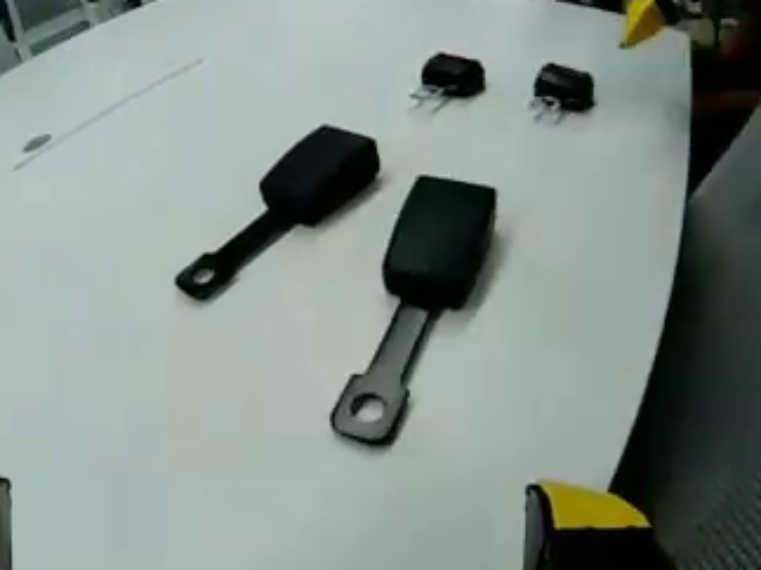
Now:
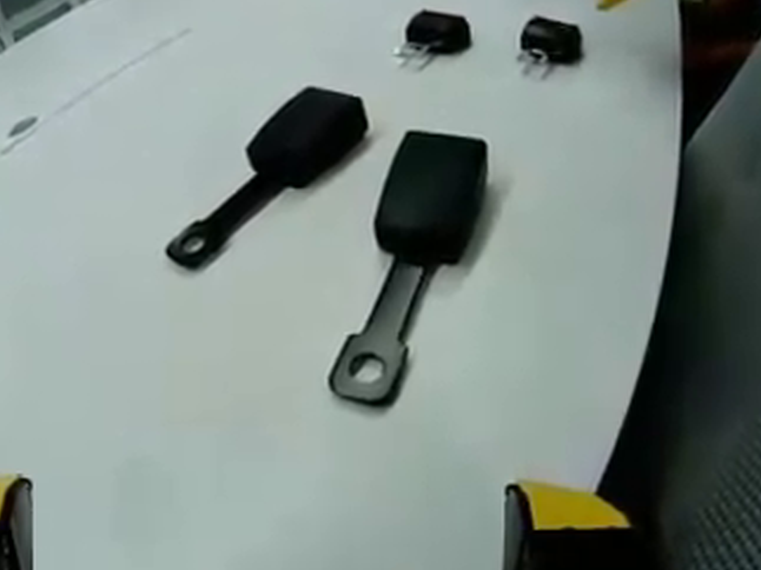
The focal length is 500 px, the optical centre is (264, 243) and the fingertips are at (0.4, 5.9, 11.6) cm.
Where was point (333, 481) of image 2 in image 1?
[330, 516]
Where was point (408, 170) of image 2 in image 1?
[418, 215]
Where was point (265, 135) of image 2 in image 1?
[278, 171]
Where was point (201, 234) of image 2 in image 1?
[211, 266]
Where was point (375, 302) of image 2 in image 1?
[380, 344]
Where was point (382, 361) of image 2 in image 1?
[384, 402]
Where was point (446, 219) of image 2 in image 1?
[453, 265]
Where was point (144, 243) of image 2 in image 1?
[153, 272]
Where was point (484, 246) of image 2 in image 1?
[488, 291]
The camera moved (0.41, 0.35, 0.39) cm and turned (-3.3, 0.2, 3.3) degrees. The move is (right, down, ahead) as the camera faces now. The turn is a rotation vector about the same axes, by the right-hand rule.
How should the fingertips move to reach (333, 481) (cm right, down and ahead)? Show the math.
Same point in image 1: (330, 516)
Lens distortion: too large to triangulate
Estimated depth ≈ 17.5 cm
Right of the camera ≈ 2.7 cm
Down from the camera ≈ 9.1 cm
Offset = (right, down, depth) − fingertips = (2.7, 9.1, 17.5) − (0.4, 5.9, 11.6) = (2.3, 3.2, 5.9) cm
Would the fingertips close on that exact spot? no
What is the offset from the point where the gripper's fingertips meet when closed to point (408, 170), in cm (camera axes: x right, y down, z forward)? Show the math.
Same point in image 1: (418, 215)
Lens distortion: small
With the camera's turn undone = (418, 215) rotated by (3.3, -0.2, -3.3) degrees = (414, 177)
Disparity in y = 177 − 170 = 7 px, too small to triangulate
Estimated depth ≈ 24.8 cm
Right of the camera ≈ 7.4 cm
Down from the camera ≈ -3.8 cm
Offset = (right, down, depth) − fingertips = (7.4, -3.8, 24.8) − (0.4, 5.9, 11.6) = (7.0, -9.7, 13.2) cm
Would the fingertips close on that exact spot? no
